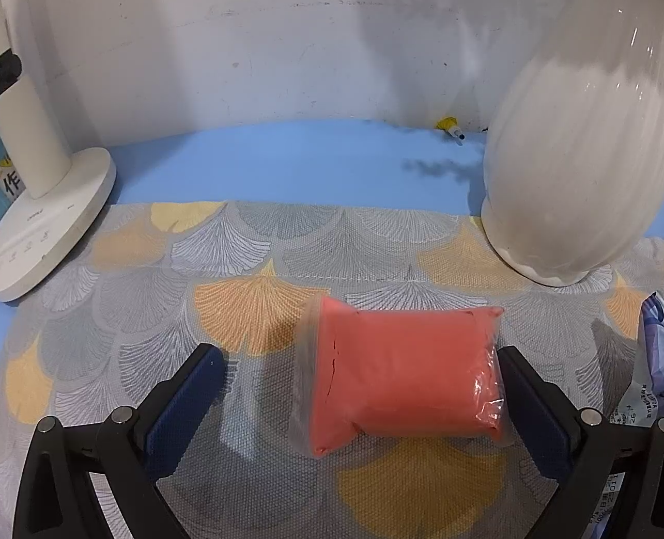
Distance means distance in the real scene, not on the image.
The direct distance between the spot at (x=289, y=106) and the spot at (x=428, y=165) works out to 11.9 centimeters.
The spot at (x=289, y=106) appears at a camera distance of 22.5 centimeters.
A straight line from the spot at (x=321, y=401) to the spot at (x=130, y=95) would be 27.6 centimeters long.
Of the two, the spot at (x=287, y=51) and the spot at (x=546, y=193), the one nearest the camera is the spot at (x=546, y=193).
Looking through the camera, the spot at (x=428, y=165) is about 19.5 centimeters away.
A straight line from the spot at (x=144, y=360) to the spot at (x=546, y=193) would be 17.2 centimeters long.
